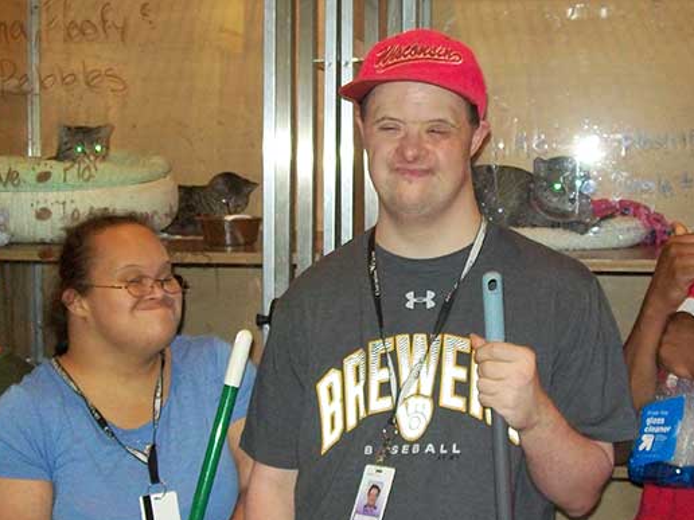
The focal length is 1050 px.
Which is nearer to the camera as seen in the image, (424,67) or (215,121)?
(424,67)

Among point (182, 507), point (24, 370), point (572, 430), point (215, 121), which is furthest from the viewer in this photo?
point (215, 121)

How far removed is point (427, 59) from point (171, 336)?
33.0 inches

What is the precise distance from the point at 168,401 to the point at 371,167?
0.78 metres

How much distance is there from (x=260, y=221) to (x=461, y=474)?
1368 mm

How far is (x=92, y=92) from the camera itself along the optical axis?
10.2 ft

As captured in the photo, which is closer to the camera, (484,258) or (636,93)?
(484,258)

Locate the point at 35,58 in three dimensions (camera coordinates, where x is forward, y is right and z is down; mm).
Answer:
(3157, -927, -601)

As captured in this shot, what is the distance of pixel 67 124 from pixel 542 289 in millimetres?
1921

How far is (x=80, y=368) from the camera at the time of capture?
7.15 feet

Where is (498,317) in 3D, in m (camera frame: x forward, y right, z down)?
(1.43, 0.21, 0.08)

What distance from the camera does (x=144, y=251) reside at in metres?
2.19

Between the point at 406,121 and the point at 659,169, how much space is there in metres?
1.32

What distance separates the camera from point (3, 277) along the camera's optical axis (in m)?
3.21

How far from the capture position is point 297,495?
1704mm

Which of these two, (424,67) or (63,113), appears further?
(63,113)

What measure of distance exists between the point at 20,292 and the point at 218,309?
60cm

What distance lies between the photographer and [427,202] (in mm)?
1618

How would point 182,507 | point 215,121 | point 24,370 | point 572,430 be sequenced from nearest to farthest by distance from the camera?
1. point 572,430
2. point 182,507
3. point 24,370
4. point 215,121

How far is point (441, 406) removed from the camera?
1.62 m

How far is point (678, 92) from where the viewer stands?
2.79m

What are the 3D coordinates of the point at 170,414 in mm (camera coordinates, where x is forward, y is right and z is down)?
(2158, -359, 314)

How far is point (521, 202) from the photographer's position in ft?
9.04
